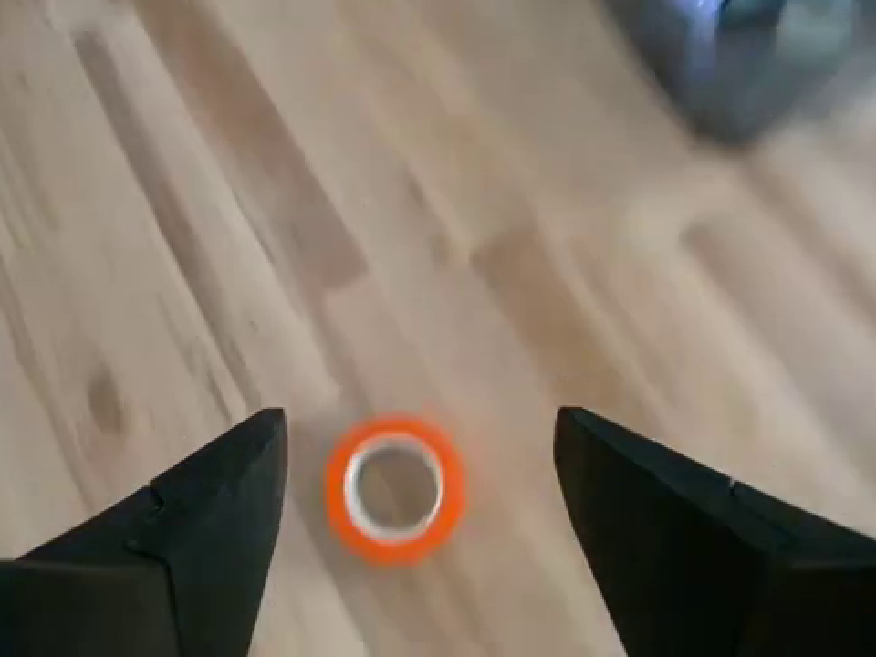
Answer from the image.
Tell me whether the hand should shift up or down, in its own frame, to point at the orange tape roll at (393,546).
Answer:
It's down in the gripper's frame.
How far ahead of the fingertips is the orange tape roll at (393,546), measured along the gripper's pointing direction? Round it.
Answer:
I'd say 0.10 meters.
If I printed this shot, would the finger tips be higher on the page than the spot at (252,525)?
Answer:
Yes.
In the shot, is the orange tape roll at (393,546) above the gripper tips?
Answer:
No.
